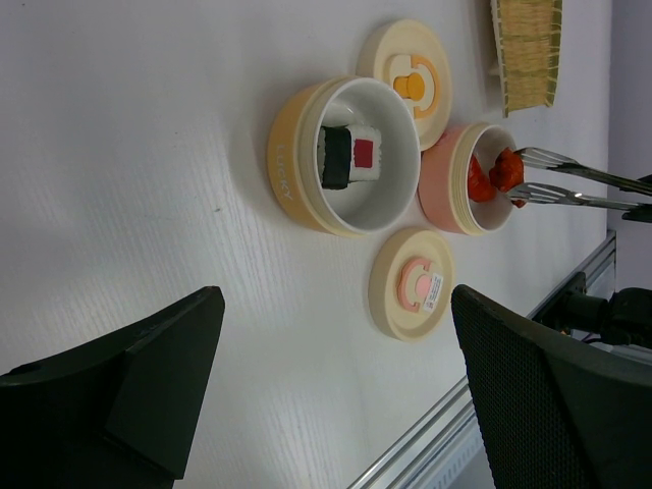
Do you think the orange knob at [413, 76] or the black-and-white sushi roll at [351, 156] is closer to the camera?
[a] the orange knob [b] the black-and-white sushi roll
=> [b]
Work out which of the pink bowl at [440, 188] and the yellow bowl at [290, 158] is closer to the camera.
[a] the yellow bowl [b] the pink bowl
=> [a]
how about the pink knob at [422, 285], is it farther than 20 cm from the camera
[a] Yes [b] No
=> [a]
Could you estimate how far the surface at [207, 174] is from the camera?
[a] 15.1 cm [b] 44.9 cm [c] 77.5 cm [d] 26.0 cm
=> [d]
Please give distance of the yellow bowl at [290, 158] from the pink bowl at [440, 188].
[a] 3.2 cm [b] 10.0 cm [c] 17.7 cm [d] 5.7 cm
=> [c]
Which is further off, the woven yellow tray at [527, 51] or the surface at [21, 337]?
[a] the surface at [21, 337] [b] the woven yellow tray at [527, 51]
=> [b]
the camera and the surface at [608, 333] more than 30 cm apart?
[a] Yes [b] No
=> [a]
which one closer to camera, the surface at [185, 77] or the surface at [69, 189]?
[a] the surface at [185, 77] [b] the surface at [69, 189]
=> [b]
